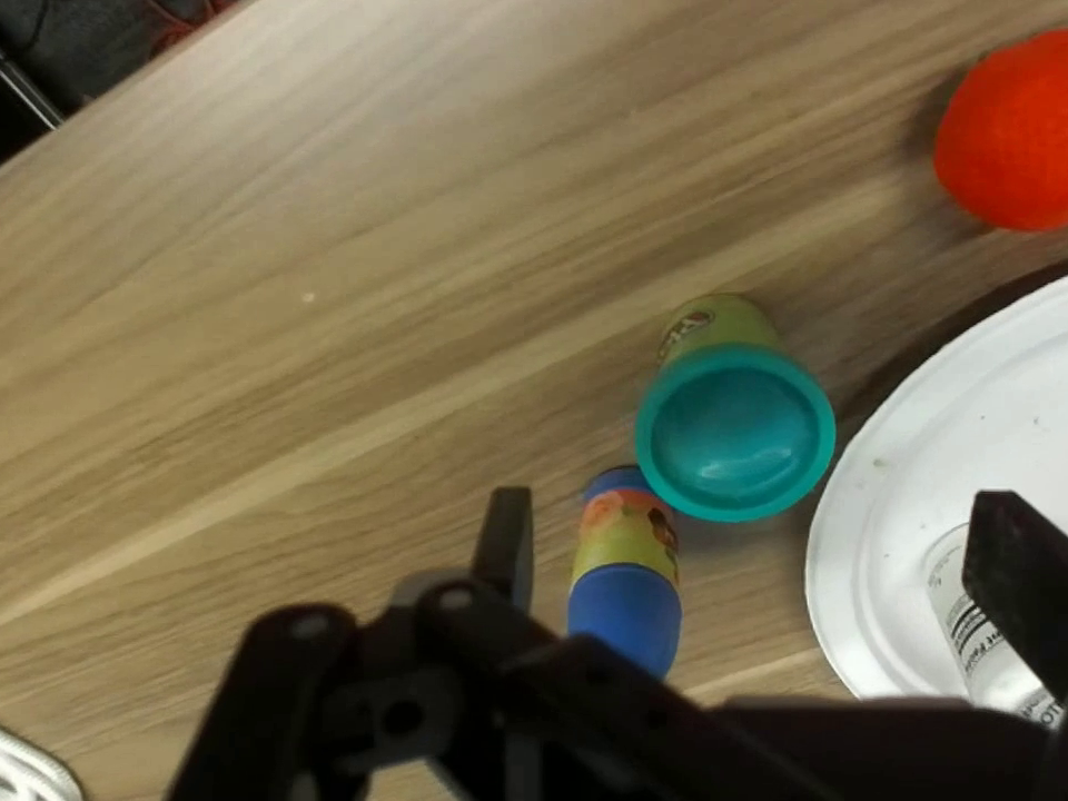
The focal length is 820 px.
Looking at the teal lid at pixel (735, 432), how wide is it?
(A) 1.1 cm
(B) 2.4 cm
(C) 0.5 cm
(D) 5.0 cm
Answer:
(D) 5.0 cm
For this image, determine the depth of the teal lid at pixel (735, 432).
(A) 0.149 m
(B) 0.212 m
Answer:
(B) 0.212 m
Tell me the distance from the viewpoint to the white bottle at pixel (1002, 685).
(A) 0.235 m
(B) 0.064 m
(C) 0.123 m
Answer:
(A) 0.235 m
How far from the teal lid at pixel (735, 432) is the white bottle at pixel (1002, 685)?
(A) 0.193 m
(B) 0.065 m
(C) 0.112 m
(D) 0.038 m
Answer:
(C) 0.112 m
